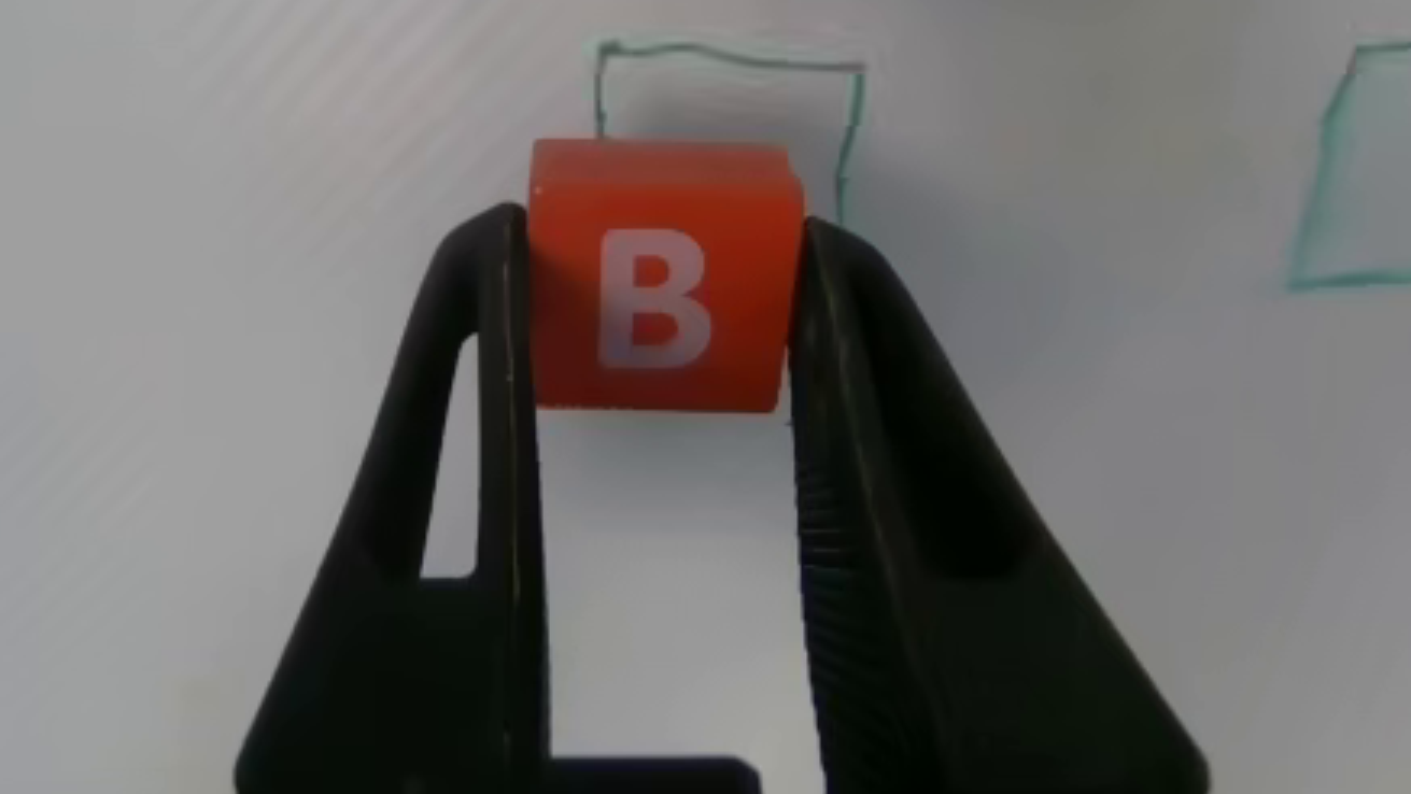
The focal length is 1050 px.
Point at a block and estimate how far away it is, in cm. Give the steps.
Pixel: (663, 214)
Endpoints: (658, 409), (667, 144)
Span in pixels = √((667 − 658)² + (409 − 144)²) = 265 px
Actual span ≈ 3.1 cm
Depth = focal length × actual span / span in pixels = 1050 × 3.1 / 265 = 12.3 cm
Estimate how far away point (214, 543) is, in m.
0.21
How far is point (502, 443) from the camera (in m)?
0.09
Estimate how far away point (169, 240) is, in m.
0.18
